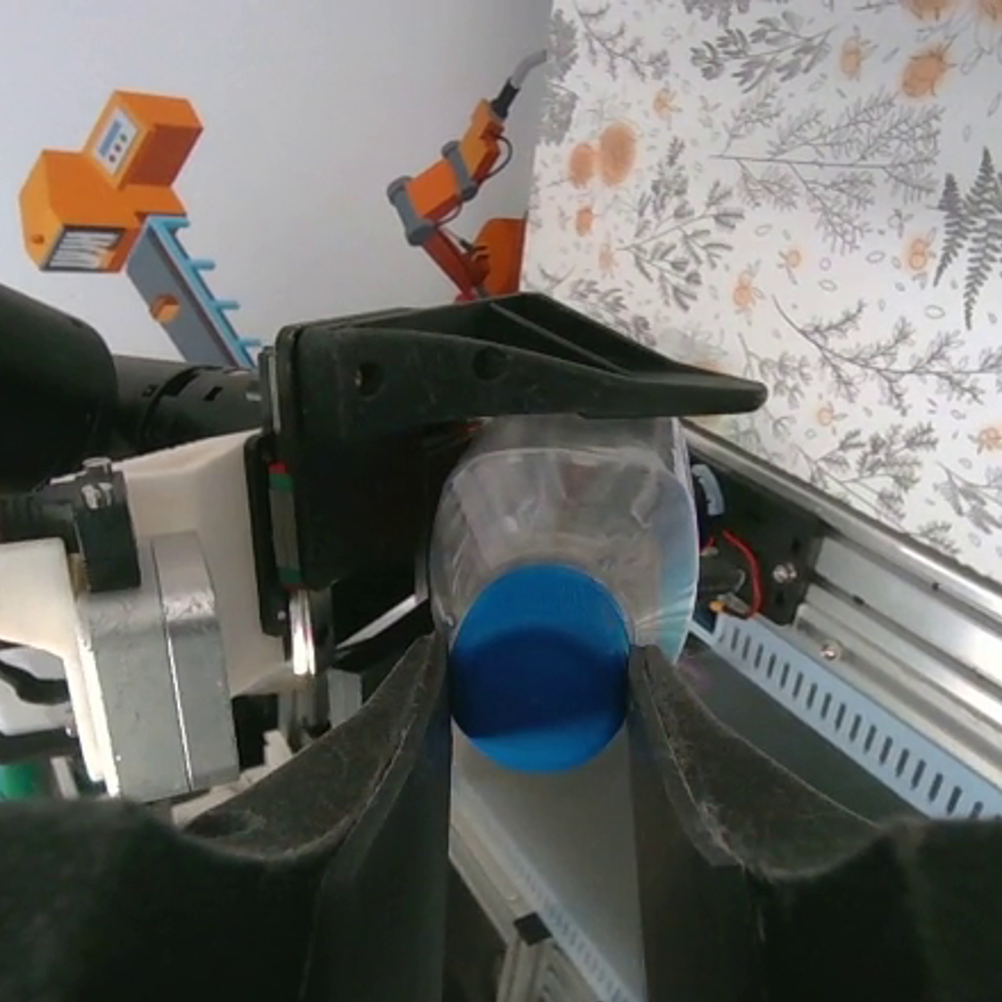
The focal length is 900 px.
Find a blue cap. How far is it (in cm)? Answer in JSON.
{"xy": [540, 650], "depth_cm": 13.9}
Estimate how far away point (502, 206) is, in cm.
76.6
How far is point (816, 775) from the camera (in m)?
0.534
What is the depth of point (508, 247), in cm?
77.8
